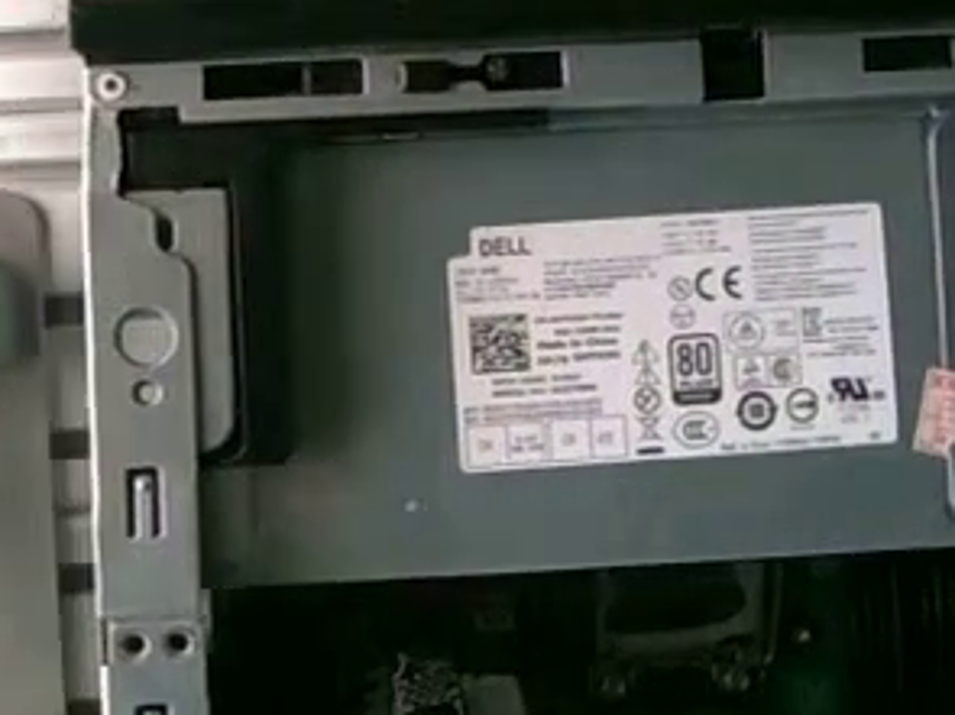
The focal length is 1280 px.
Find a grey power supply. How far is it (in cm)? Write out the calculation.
Position in the image: (597, 389)
Opposite edges: (572, 122), (598, 565)
Size in pixels = sqrt((598 - 572)**2 + (565 - 122)**2) = 444 px
Physical size ~ 7.8 cm
Distance = focal length * physical size / size in pixels = 1280 * 7.8 / 444 = 22.5 cm
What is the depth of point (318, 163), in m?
0.223
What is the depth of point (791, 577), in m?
0.366
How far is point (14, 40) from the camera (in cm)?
38.3
